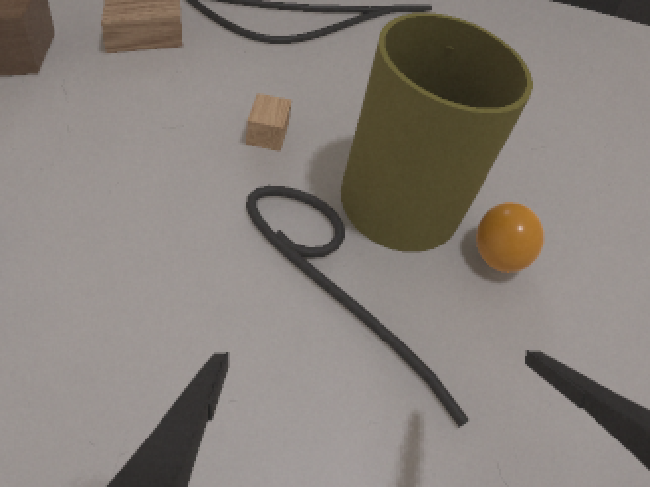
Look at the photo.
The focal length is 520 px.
Ranking the ball at <510, 236> and the mug at <427, 135> by depth, the farther comes out as the ball.
In this image, the depth of point <474, 147> is roughly 223 millimeters.
The camera sees the block at <268, 121> at a depth of 304 millimeters.
Point <486, 46> and the block at <268, 121> sit about 135 millimeters from each other.
From the look of it, point <175, 278> is 262 millimeters from the camera.
